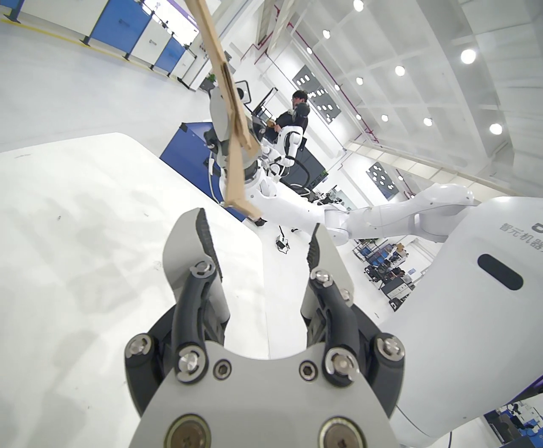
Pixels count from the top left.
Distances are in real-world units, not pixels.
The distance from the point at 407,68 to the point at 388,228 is 503.4 centimetres.
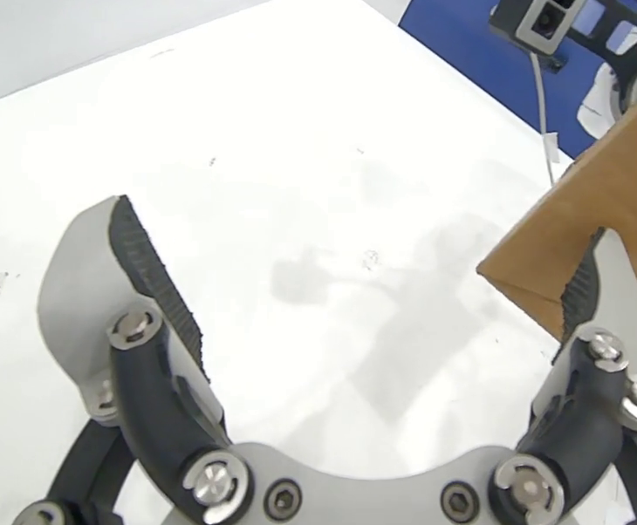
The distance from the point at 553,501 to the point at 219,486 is 4.9 centimetres.
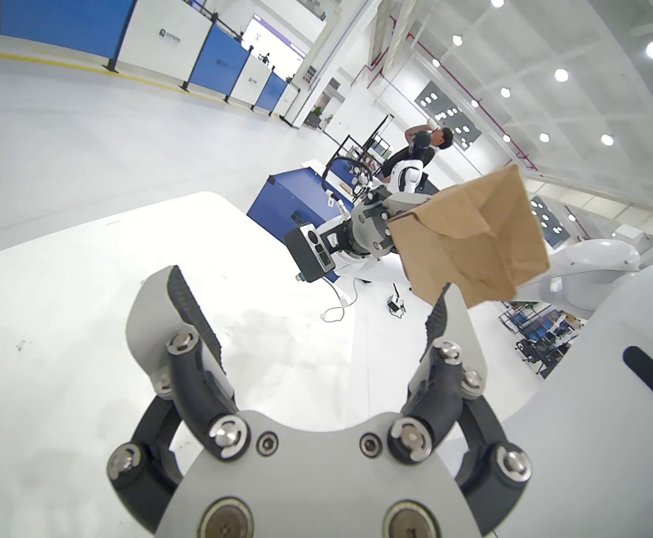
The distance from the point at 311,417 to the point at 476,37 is 644.7 centimetres.
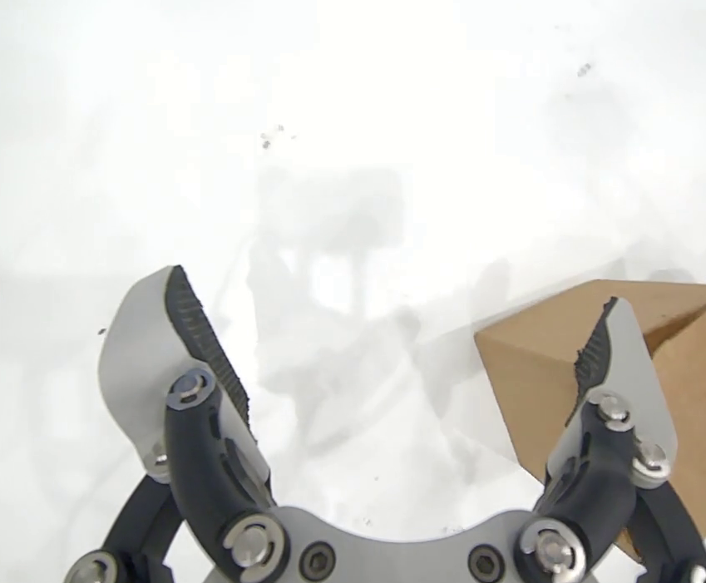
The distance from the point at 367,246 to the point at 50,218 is 13.9 centimetres.
